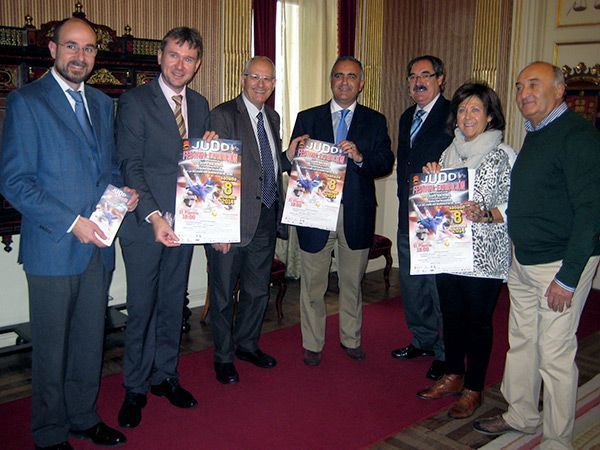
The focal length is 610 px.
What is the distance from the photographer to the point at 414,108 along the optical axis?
375cm

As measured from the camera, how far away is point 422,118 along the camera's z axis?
3572 mm

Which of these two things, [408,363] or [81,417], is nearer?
[81,417]

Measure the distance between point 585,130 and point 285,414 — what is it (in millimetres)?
1986

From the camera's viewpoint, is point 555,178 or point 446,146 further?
point 446,146

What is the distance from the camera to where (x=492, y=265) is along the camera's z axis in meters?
2.91

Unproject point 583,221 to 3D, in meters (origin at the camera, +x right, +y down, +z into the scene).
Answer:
(1.14, -0.01, 2.44)

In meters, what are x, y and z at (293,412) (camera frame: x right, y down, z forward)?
(-0.03, 0.99, 3.21)

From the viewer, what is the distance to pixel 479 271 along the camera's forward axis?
9.60 feet

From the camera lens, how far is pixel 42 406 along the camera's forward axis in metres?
2.59

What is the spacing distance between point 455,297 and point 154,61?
2550 mm

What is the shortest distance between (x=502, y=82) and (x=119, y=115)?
14.6 feet

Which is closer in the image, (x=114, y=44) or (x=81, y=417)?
(x=81, y=417)

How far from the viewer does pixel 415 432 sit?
305 centimetres

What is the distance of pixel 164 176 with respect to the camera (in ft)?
9.68

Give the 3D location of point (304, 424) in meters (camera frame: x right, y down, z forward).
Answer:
(0.02, 1.01, 3.08)

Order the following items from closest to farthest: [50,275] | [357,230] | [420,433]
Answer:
[50,275]
[420,433]
[357,230]

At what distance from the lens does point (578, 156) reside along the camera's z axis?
244 cm

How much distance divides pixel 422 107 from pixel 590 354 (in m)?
2.08

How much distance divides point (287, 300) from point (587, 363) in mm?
2418

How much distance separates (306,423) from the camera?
3.09 m

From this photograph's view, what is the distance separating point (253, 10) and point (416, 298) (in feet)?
9.76

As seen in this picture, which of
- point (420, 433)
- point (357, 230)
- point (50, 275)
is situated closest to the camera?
point (50, 275)
